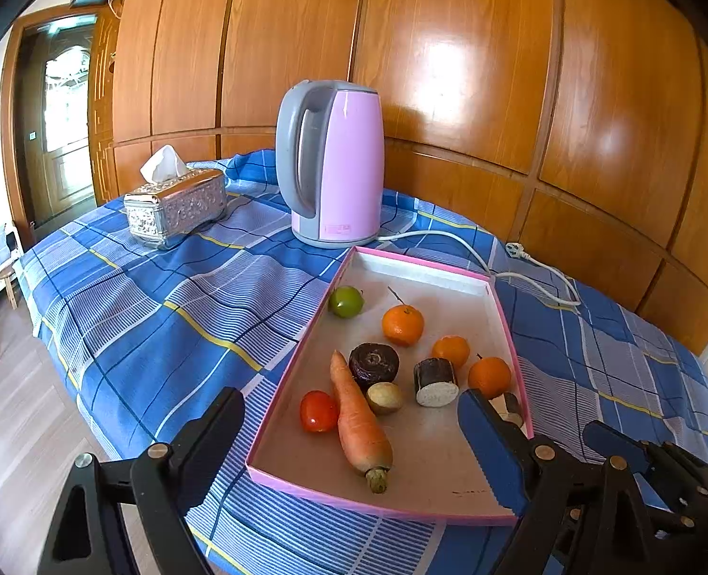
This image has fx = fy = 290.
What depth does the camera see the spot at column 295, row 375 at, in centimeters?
Looks like 21.3 cm.
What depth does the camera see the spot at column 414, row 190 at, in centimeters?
Looks like 55.9 cm.
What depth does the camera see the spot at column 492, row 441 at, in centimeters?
Looks like 7.2 cm.
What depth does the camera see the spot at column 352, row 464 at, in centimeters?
Looks like 15.4 cm.
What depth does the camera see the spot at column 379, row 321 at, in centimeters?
Looks like 29.9 cm.
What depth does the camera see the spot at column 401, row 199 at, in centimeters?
Looks like 55.1 cm.
